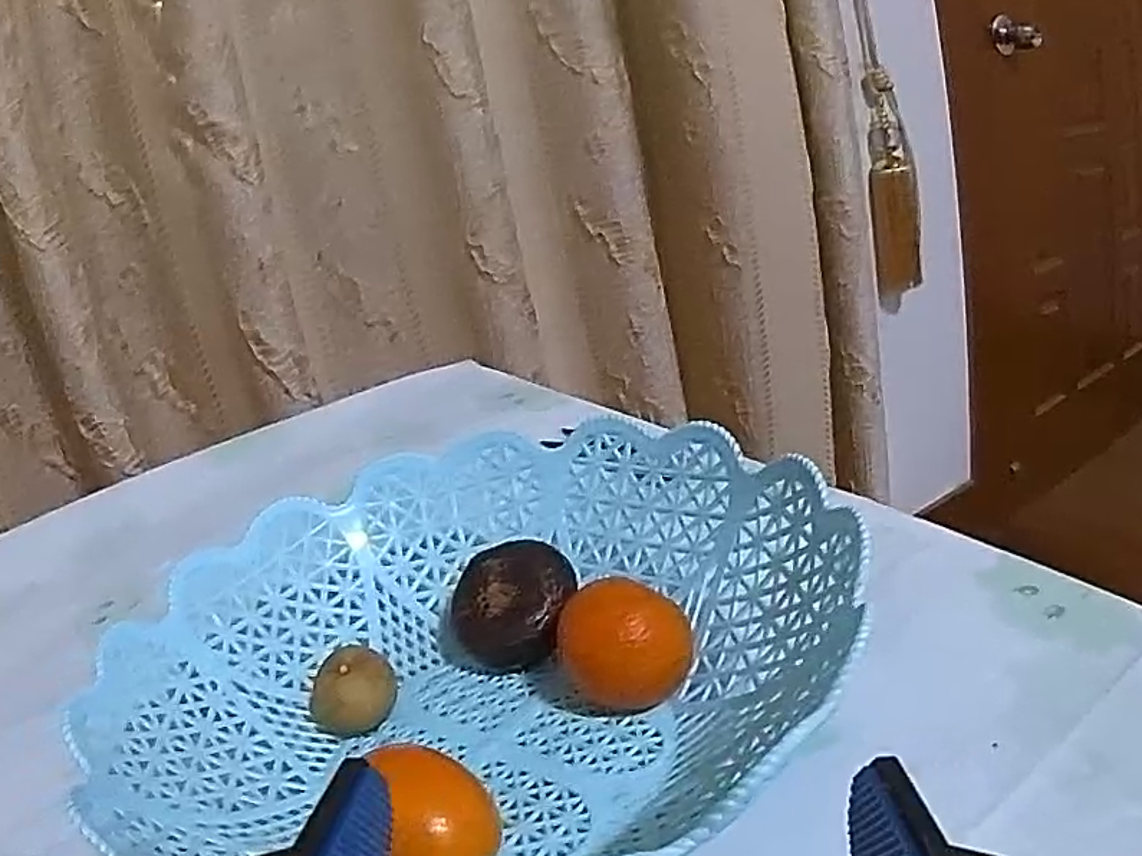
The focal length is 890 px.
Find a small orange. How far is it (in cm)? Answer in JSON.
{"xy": [625, 644], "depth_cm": 23.7}
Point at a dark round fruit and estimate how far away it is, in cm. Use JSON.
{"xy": [506, 605], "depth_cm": 27.2}
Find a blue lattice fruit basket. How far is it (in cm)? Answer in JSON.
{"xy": [203, 754], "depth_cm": 23.1}
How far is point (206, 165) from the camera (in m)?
0.598
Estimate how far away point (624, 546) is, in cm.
29.6
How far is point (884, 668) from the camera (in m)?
0.249
